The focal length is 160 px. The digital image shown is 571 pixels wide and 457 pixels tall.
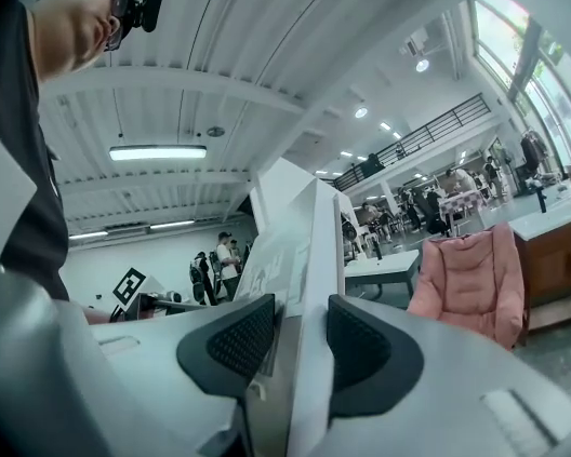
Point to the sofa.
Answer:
(468, 279)

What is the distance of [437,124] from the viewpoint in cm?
374.2

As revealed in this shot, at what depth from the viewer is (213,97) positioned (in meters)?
1.417

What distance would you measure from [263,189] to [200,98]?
5.727ft

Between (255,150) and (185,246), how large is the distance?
3633 millimetres

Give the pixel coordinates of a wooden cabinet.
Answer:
(560,242)

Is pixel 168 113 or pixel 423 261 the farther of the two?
pixel 168 113

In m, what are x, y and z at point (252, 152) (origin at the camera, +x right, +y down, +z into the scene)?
(-0.597, -1.318, 2.689)

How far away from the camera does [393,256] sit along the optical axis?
1263mm

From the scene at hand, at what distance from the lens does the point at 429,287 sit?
0.791 m

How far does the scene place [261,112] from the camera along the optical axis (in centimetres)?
183.7

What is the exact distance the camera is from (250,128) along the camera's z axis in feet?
6.789

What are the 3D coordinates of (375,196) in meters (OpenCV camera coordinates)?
(4.043, -1.430, 6.580)

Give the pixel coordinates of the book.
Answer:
(301, 259)

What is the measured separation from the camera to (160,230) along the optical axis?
13.689 ft

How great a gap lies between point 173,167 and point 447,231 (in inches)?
180.67

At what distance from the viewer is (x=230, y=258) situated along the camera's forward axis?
10.320 ft

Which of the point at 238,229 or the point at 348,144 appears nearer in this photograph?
the point at 238,229

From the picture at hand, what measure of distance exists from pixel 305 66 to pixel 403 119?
263.50 inches
